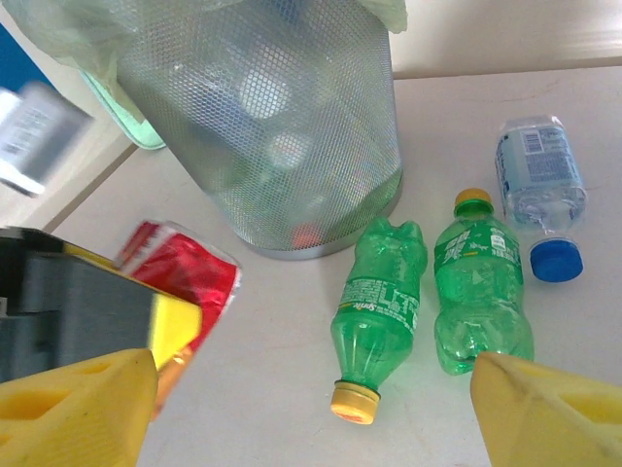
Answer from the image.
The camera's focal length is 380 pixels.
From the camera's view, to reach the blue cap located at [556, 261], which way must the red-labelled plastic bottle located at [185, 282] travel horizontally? right
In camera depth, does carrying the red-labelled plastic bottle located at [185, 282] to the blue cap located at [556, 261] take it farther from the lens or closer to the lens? farther
